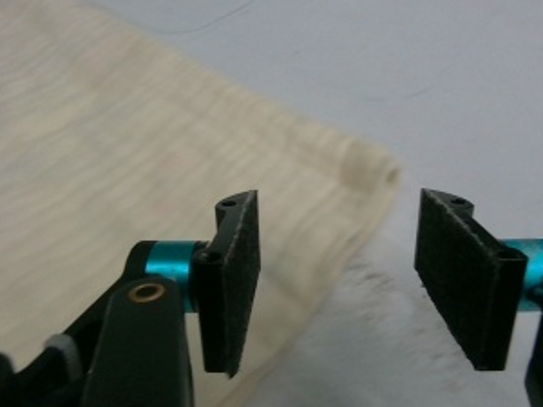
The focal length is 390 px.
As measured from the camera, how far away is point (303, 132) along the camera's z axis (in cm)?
18.6

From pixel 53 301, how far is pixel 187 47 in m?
0.16

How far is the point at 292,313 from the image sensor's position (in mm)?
132

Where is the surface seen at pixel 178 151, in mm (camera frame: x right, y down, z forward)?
(-41, -23, 179)

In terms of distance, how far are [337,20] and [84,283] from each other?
210 millimetres

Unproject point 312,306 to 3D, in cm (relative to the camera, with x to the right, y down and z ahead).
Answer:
(1.4, 3.5, 13.3)

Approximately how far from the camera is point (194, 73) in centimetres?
21.5

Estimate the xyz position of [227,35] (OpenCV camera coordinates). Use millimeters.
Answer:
(-26, -101, 238)

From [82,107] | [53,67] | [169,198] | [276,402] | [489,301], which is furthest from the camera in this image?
[53,67]

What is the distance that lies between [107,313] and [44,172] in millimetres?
133

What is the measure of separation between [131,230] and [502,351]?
0.13 metres

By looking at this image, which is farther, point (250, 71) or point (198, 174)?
point (250, 71)

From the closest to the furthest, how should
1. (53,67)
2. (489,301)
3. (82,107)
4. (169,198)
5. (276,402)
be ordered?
(489,301)
(276,402)
(169,198)
(82,107)
(53,67)

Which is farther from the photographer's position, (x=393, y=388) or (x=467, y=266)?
(x=393, y=388)

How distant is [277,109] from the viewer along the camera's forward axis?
0.20m

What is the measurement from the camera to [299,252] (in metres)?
0.15

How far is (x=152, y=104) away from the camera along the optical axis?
20.0 centimetres

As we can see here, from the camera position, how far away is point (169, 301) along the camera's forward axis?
6.6cm

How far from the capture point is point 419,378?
0.12 metres

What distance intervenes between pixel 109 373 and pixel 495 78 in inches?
9.25

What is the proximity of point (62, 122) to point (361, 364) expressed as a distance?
17.0 cm

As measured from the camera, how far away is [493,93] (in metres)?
0.20
